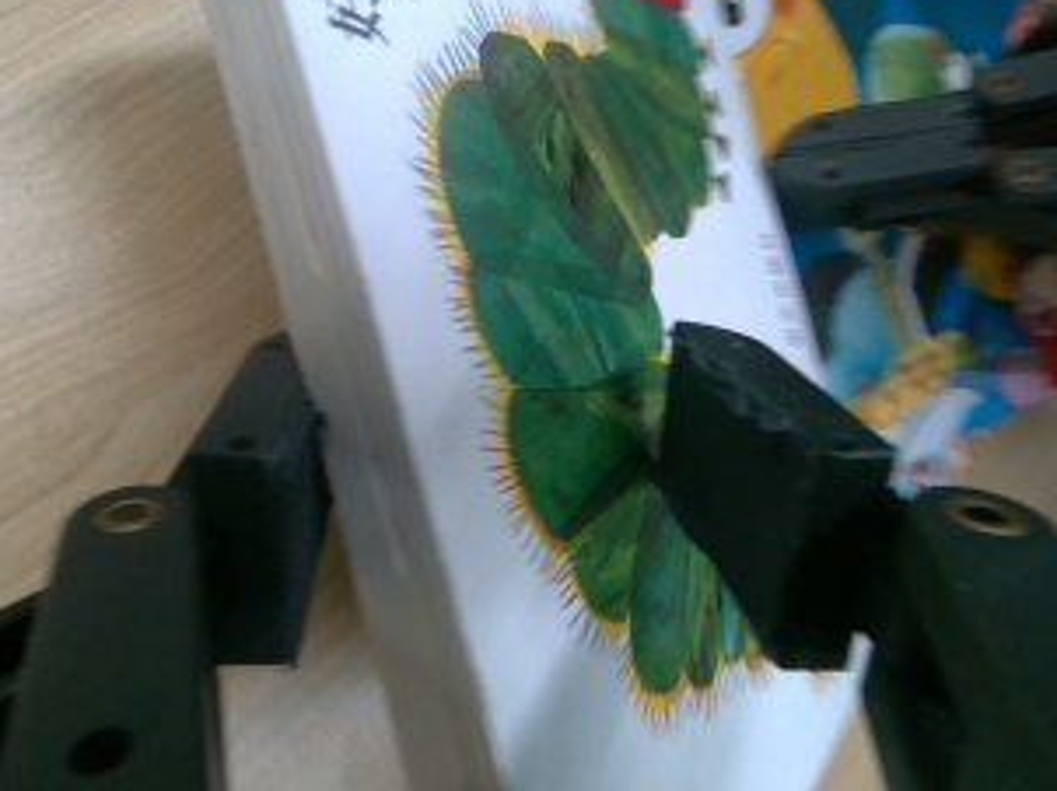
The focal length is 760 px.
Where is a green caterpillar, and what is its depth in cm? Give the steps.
Pixel: (568, 120)
Edge pixels: (556, 33), (612, 636)
Span in pixels = √((612 − 556)² + (636 − 33)²) = 606 px
Physical span ≈ 10.0 cm
Distance from the camera = focal length × physical span ÷ span in pixels = 760 × 10.0 ÷ 606 = 12.5 cm
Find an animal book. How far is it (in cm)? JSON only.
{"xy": [516, 110], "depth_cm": 12.0}
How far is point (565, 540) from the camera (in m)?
0.111
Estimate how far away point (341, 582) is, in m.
0.158
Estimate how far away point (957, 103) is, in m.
0.162
